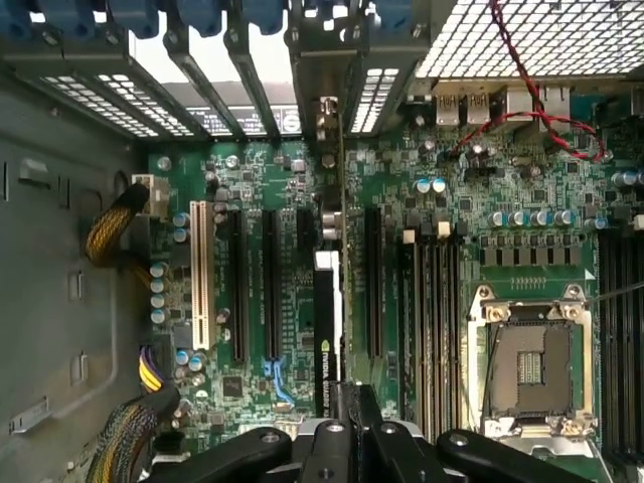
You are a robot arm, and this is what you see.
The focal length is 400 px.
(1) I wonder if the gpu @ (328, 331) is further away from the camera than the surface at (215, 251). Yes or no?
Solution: No
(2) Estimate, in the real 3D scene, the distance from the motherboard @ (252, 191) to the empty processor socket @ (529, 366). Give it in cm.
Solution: It's about 20.0 cm.
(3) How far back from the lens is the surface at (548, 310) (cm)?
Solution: 23.9 cm from the camera.
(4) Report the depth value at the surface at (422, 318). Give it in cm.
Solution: The surface at (422, 318) sits about 24.0 cm away.
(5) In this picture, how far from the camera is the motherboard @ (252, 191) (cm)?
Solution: About 24.2 cm.
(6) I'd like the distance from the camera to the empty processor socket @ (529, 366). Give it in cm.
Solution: Looks like 24.0 cm.
